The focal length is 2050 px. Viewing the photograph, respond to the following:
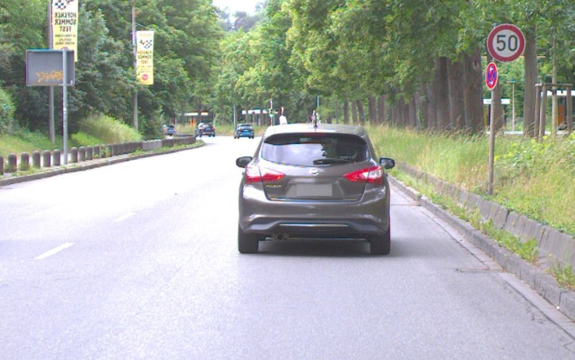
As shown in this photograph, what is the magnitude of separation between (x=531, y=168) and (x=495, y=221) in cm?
517

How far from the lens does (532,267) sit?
68.7 ft

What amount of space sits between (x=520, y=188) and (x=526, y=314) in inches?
562

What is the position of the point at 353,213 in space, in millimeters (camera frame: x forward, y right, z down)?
(22561, 725, 365)

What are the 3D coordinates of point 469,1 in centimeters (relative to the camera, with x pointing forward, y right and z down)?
(5551, 495, -480)

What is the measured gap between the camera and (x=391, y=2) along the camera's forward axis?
57747 millimetres

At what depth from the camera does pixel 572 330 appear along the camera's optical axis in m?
15.5

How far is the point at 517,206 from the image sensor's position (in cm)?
2812

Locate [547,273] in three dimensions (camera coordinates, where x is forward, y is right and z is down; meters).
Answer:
(19.31, 2.45, 0.87)

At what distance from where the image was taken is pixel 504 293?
61.6 ft

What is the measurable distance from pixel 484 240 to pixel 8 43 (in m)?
55.4

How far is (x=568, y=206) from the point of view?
992 inches

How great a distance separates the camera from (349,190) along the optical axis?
74.0 feet

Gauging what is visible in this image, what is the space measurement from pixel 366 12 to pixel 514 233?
33.5 m

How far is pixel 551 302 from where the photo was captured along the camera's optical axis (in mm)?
17771

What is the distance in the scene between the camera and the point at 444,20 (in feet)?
190

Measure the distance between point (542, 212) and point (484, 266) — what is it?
2.83 m
